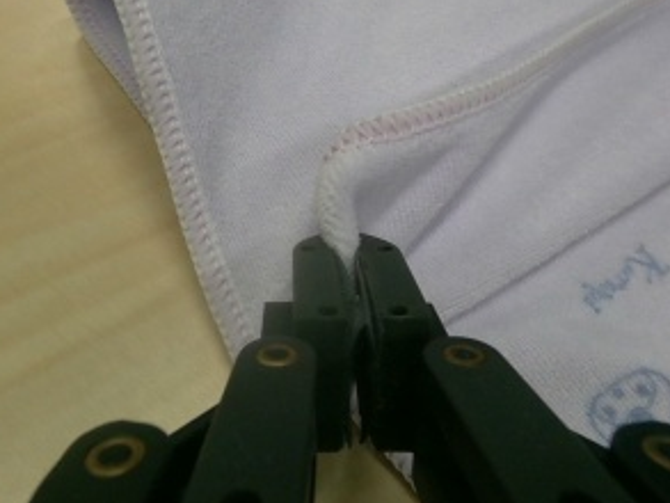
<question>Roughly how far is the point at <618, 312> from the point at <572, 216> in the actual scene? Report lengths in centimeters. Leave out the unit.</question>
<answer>2.7</answer>
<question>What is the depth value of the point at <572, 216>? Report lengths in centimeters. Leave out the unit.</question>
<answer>13.8</answer>
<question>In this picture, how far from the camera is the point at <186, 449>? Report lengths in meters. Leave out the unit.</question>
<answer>0.062</answer>
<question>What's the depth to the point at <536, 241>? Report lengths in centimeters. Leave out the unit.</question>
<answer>13.1</answer>
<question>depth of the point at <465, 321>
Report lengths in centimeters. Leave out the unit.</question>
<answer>11.4</answer>
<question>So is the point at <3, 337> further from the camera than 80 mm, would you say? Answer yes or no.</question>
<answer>yes</answer>
